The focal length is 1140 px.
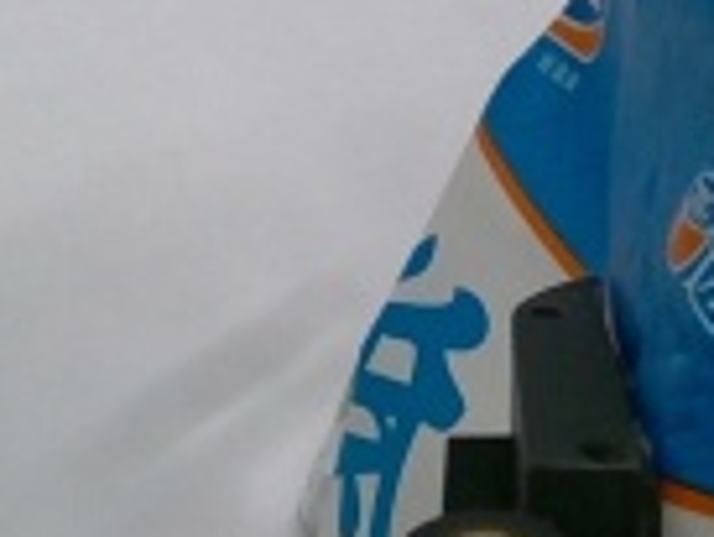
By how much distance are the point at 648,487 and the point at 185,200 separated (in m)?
0.331

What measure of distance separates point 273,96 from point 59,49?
0.256 ft

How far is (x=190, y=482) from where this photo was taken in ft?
1.062

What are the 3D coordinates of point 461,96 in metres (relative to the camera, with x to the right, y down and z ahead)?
(0.045, -0.072, 0.484)

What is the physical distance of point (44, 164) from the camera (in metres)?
0.394

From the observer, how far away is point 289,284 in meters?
0.386

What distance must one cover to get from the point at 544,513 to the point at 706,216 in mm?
26

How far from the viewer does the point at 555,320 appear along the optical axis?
105 millimetres

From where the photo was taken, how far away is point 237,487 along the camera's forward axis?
12.83 inches

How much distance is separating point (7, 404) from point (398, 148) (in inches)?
7.37

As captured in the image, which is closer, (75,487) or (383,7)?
(75,487)

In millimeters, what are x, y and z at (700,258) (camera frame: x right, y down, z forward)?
(26, -1, 84)

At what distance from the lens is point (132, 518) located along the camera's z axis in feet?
1.024

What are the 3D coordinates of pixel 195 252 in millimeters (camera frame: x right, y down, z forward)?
(-52, -5, 385)

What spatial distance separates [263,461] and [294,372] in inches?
1.40

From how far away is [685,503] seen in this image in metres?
0.082

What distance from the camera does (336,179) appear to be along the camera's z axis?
0.427 metres

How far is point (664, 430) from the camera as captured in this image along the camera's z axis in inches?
3.34

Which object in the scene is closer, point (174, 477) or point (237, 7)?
point (174, 477)
